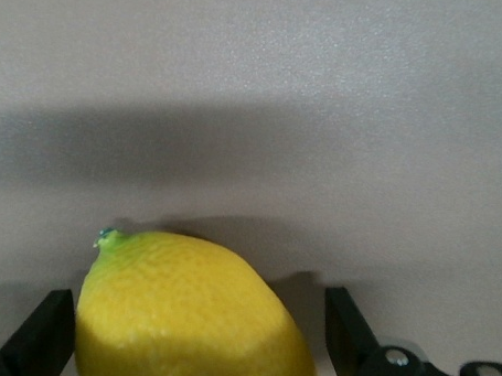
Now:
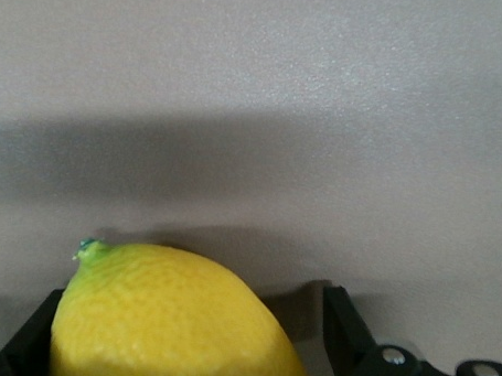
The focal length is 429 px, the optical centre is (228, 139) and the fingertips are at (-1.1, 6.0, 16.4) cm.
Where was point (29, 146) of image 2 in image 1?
[38, 136]
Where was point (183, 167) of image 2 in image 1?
[189, 159]
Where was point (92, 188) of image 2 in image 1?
[100, 177]
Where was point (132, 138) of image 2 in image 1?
[140, 128]
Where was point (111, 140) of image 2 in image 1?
[119, 130]
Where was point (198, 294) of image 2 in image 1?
[214, 274]
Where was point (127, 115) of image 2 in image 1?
[134, 111]
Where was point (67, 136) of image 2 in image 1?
[76, 126]
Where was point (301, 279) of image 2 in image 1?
[302, 268]
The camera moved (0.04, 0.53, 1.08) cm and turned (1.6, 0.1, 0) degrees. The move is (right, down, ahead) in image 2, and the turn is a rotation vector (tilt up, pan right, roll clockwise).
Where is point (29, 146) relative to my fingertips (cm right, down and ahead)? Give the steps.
In image 1: (38, 136)
Lens distortion: small
Corrected for the turn = (38, 136) rotated by (-1.6, -0.1, 0) degrees = (37, 148)
Shift in x = 37 - 29 = 8 px, too small to triangulate
Estimated depth: about 14.7 cm
Right of the camera = (x - centre x) * depth / focal length = (29 - 228) * 14.7 / 429 = -6.8 cm
Down from the camera = (y - centre y) * depth / focal length = (146 - 139) * 14.7 / 429 = 0.2 cm
Offset = (right, down, depth) - fingertips = (-6.8, 0.2, 14.7) - (-1.1, 6.0, 16.4) = (-5.7, -5.8, -1.7) cm
Would closing now pinch that exact spot? no
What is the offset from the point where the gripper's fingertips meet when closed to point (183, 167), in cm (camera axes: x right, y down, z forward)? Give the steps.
In image 1: (189, 159)
Lens distortion: small
Corrected for the turn = (189, 159) rotated by (-1.6, -0.1, 0) degrees = (188, 171)
Shift in x = 188 - 183 = 5 px, too small to triangulate
Estimated depth: about 14.6 cm
Right of the camera = (x - centre x) * depth / focal length = (183 - 228) * 14.6 / 429 = -1.5 cm
Down from the camera = (y - centre y) * depth / focal length = (167 - 139) * 14.6 / 429 = 1.0 cm
Offset = (right, down, depth) - fingertips = (-1.5, 1.0, 14.6) - (-1.1, 6.0, 16.4) = (-0.4, -5.0, -1.8) cm
Would closing now pinch that exact spot? no
